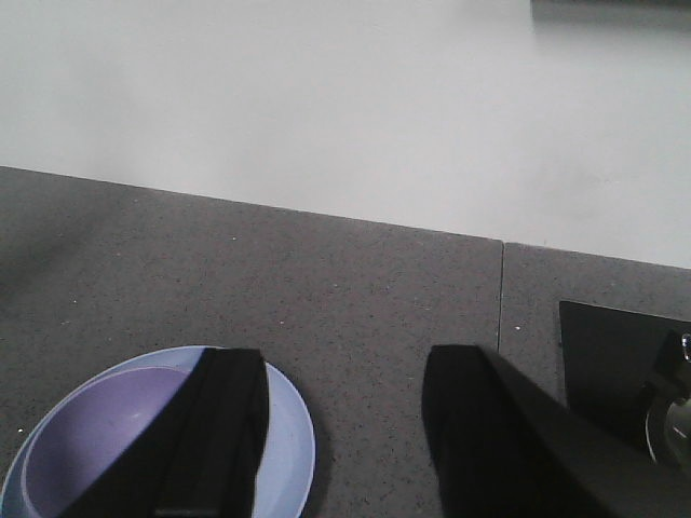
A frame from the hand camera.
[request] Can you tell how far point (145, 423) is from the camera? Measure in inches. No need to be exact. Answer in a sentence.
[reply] Point (145, 423) has a depth from the camera of 18 inches.
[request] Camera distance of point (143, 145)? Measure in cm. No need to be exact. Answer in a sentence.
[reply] From where the picture was taken, point (143, 145) is about 76 centimeters away.
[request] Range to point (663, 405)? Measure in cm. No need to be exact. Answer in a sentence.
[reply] Point (663, 405) has a depth from the camera of 47 centimeters.
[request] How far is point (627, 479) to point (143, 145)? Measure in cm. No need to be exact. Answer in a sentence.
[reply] From point (627, 479) to point (143, 145) it is 78 centimeters.
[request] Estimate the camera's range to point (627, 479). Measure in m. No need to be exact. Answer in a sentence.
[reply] The depth of point (627, 479) is 0.06 meters.
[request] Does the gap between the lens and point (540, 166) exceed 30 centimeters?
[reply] Yes.
